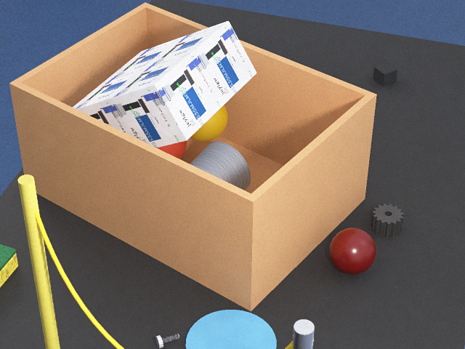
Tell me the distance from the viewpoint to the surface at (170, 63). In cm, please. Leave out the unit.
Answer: 122
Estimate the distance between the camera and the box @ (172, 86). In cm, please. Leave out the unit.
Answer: 118
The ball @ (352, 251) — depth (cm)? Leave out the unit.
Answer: 121
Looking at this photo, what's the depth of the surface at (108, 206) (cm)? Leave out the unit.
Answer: 127
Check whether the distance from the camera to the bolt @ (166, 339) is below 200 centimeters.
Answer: Yep
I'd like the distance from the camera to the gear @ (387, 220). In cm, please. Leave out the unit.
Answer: 129
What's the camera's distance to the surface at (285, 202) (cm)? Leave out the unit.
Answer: 115
